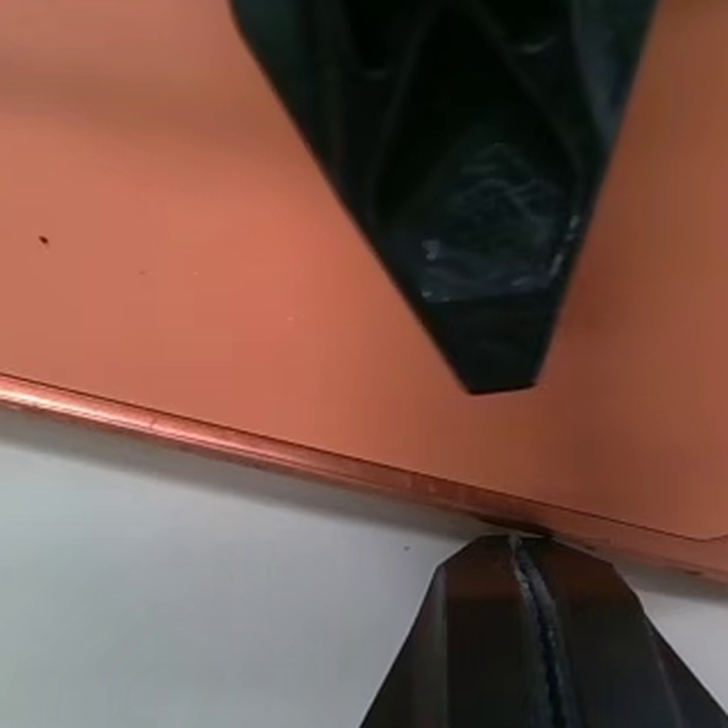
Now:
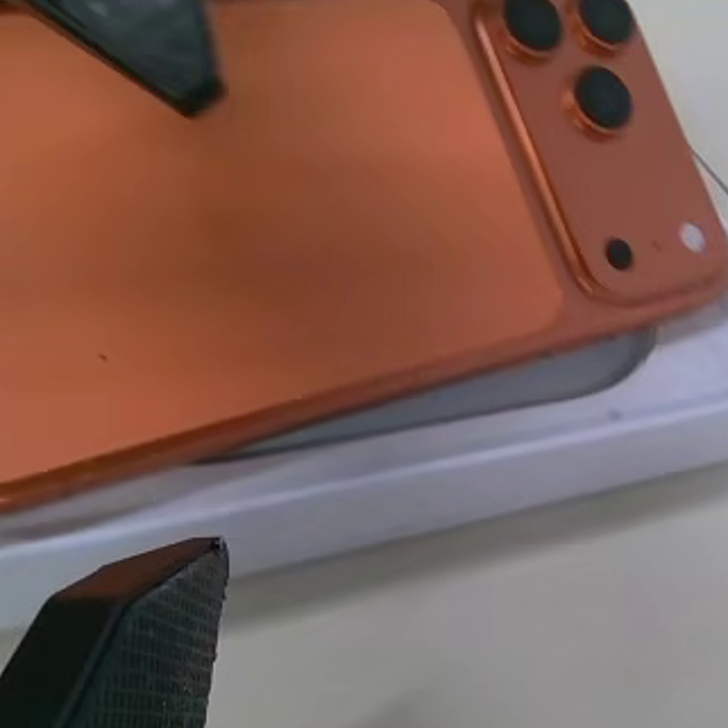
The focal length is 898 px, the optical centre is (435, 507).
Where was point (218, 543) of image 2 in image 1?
on the gripper
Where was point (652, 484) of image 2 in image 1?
out of view
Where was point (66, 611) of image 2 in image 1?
on the gripper
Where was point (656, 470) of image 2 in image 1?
out of view
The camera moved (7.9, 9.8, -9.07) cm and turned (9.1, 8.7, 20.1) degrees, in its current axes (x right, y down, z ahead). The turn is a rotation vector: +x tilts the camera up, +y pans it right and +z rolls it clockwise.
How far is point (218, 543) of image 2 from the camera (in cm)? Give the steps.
In image 1: it moves with the camera, so can't triangulate
Estimated depth ≈ 10.0 cm
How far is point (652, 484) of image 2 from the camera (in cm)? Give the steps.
In image 1: out of view, so can't triangulate
Estimated depth ≈ 18.3 cm
